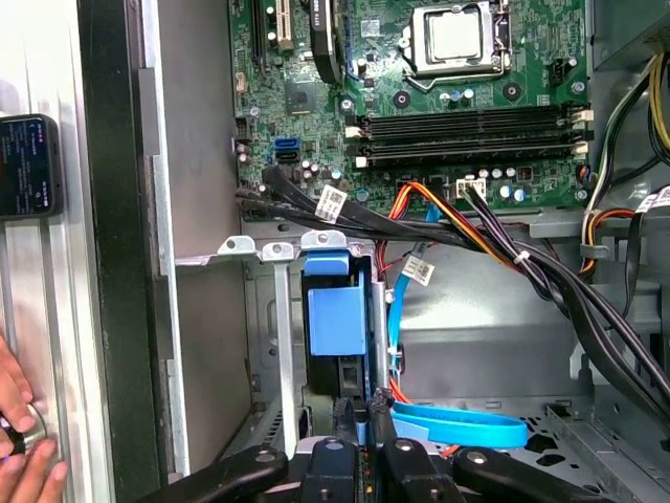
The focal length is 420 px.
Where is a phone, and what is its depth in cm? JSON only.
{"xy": [31, 183], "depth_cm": 32.2}
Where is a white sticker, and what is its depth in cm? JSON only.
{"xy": [331, 201], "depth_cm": 22.6}
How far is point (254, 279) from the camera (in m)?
0.320
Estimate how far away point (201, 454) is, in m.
0.208
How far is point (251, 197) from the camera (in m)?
0.262
